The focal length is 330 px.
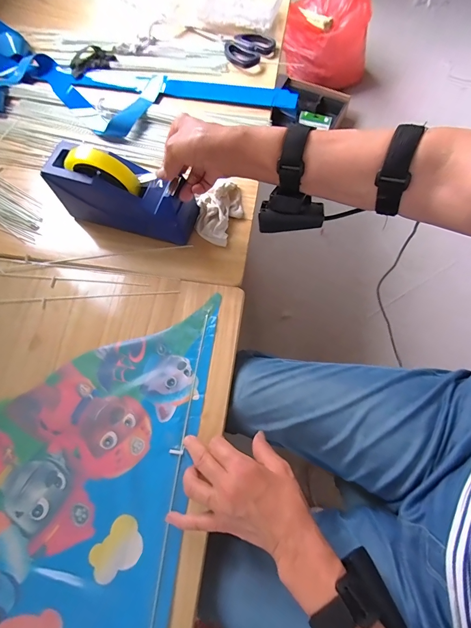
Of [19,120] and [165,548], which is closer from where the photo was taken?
[165,548]

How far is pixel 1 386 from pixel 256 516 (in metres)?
0.374

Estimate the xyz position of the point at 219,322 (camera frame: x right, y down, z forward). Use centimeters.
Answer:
(-2.2, 1.2, 46.8)

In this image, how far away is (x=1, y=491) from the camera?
404 mm

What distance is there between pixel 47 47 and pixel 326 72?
0.952 m

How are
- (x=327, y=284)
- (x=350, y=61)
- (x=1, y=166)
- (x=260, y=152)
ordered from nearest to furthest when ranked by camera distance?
(x=260, y=152) → (x=1, y=166) → (x=327, y=284) → (x=350, y=61)

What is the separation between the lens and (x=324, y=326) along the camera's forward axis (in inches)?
38.36

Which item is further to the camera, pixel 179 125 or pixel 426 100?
pixel 426 100

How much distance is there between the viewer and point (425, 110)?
1.315 meters

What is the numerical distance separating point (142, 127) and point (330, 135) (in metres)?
0.428

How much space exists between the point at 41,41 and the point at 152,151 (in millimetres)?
397

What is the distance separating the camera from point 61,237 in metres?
0.528

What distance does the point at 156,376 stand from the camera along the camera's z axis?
443 mm

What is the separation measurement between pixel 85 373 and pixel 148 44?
64.6 cm

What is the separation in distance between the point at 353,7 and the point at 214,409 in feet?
4.421

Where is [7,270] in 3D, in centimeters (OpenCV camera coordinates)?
(-35.6, -6.8, 50.9)

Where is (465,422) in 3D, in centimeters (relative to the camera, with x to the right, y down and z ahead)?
(24.9, 11.7, 35.1)

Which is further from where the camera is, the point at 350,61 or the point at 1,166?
the point at 350,61

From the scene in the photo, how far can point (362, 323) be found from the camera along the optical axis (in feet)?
3.099

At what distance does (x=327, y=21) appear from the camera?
3.477ft

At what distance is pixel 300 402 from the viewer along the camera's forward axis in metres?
0.414

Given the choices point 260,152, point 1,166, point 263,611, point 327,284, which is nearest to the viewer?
point 260,152

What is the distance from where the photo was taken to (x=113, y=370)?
1.474 ft
